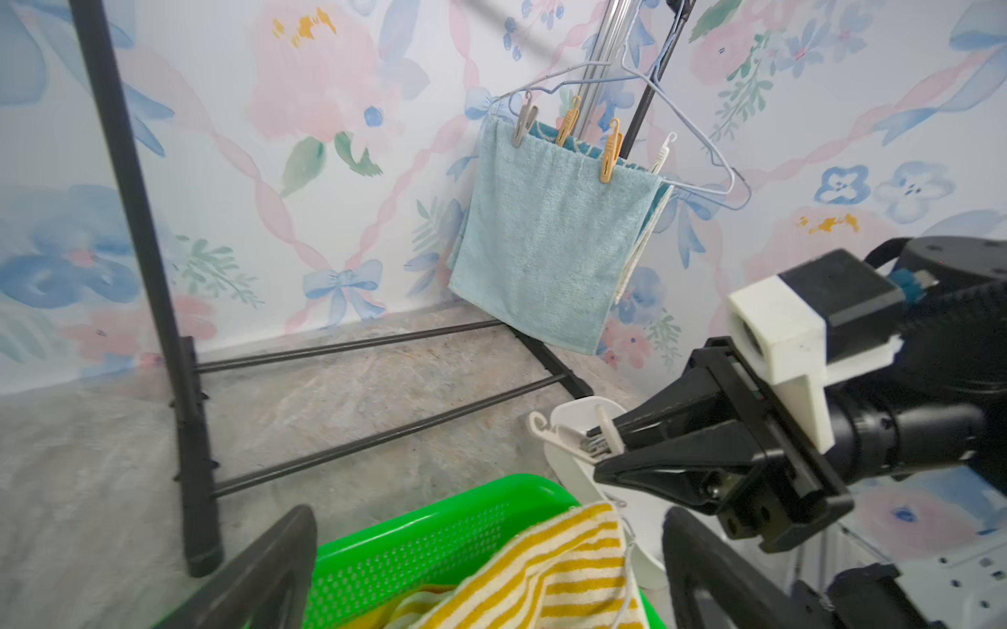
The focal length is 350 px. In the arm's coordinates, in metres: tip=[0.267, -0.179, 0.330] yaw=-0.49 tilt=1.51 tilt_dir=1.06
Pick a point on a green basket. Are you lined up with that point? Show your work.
Green basket: pixel (435, 544)
Where the gripper would land if lowered straight down: below the image
Error right in the image ~ 0.012 m
Error up in the image ~ 0.128 m
Image right, in the arm's axes = (cos(yaw), sin(yaw)) = (cos(-0.49), sin(-0.49)) = (0.882, -0.471)
Image up, in the arm's axes = (-sin(yaw), cos(yaw)) = (0.471, 0.882)
Move = error right * image right + error up * image up = 0.012 * (0.882, -0.471) + 0.128 * (0.471, 0.882) = (0.071, 0.107) m
New position = tip + move = (0.267, -0.179) + (0.071, 0.107) = (0.338, -0.072) m
Distance to move = sqrt(0.071**2 + 0.107**2) = 0.128 m
Lined up (within 0.02 m)? 0.128 >= 0.02, so no
